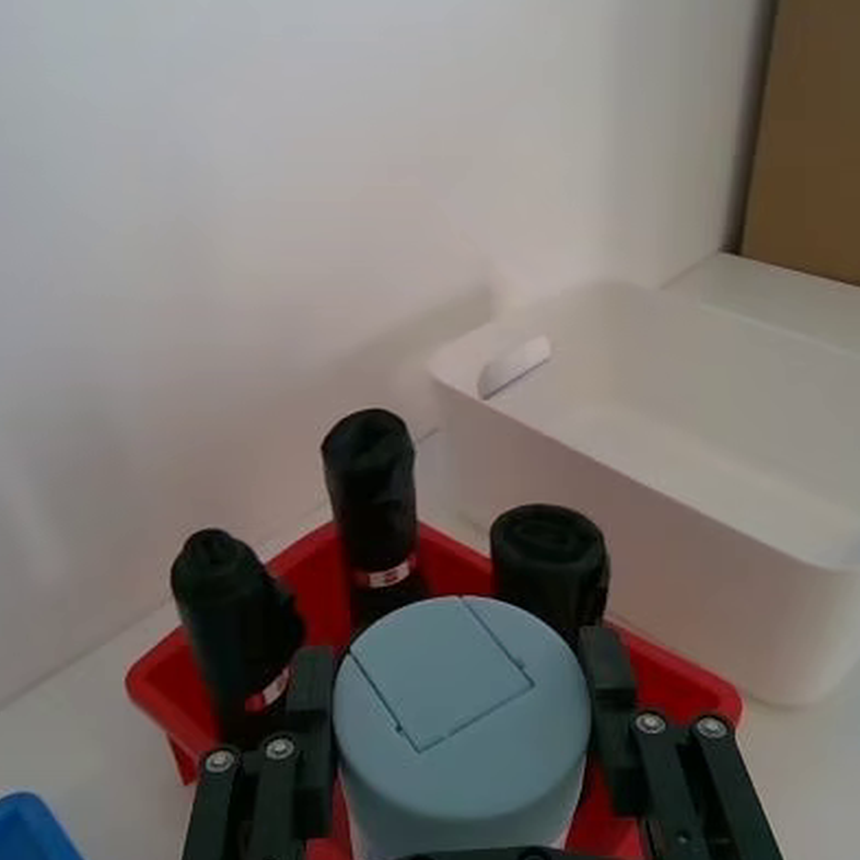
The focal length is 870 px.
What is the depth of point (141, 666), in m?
0.421
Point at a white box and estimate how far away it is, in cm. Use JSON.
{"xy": [773, 478], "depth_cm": 60.4}
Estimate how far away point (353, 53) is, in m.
0.513
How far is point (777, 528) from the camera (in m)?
0.572
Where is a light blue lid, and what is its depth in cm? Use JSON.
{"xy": [460, 705], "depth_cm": 16.6}
